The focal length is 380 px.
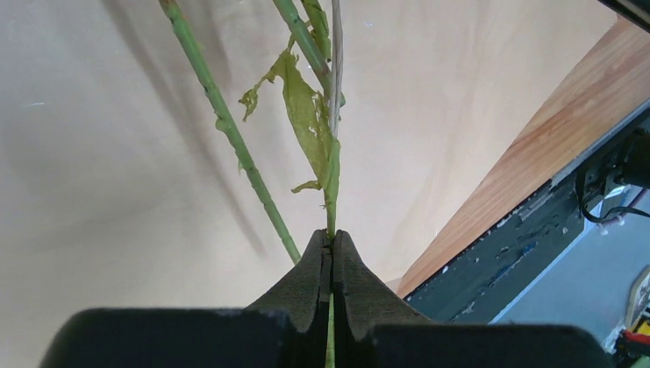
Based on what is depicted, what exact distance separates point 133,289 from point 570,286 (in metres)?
0.53

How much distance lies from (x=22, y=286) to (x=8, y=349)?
2.8cm

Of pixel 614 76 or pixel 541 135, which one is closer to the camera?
pixel 541 135

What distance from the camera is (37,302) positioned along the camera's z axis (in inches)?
6.06

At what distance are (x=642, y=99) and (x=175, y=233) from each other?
1.742 ft

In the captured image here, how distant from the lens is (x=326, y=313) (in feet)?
0.24

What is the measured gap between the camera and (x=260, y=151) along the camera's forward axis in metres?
0.19

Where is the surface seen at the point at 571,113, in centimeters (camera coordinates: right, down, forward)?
(23.4, -6.7, 35.3)

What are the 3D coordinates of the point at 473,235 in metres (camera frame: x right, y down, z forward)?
(0.129, 0.045, 0.325)

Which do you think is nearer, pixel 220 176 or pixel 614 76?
pixel 220 176

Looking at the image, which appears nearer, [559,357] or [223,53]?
[559,357]

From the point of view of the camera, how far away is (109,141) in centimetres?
15.0

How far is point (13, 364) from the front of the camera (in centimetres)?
15.6

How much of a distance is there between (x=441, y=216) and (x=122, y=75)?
0.23 meters

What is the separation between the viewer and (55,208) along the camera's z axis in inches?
5.80

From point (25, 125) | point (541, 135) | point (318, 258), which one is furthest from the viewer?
point (541, 135)

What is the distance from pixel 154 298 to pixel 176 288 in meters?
0.01

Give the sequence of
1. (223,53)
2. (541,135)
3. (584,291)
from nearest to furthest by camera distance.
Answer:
1. (223,53)
2. (541,135)
3. (584,291)

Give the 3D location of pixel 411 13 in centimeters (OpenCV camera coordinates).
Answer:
(4.7, -9.2, 20.6)

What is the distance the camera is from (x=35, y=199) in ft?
0.47

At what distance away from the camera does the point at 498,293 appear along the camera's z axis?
0.38 meters

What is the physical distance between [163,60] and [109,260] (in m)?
0.09

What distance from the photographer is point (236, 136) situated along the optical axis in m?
0.18
